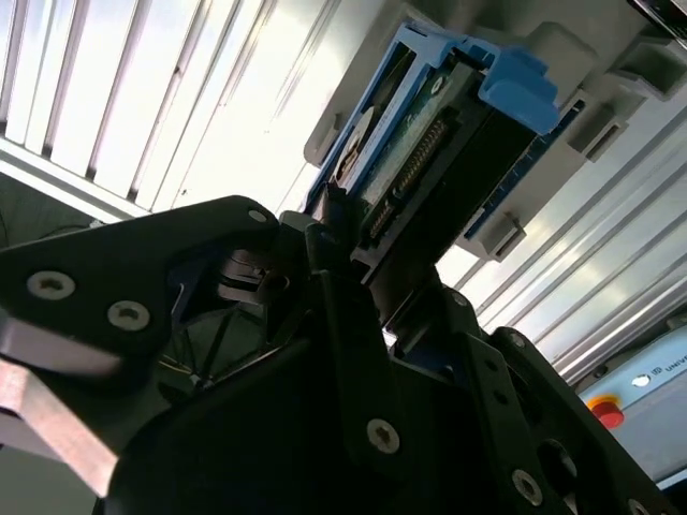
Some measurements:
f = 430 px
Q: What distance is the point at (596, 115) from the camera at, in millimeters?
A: 329 millimeters
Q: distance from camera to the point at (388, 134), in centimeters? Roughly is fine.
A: 15 centimeters
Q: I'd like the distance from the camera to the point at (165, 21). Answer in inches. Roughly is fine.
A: 13 inches
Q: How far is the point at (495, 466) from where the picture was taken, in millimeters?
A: 70 millimeters
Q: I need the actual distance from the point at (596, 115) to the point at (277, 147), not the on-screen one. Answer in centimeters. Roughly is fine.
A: 26 centimeters
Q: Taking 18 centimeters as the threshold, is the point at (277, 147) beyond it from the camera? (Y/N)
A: Y
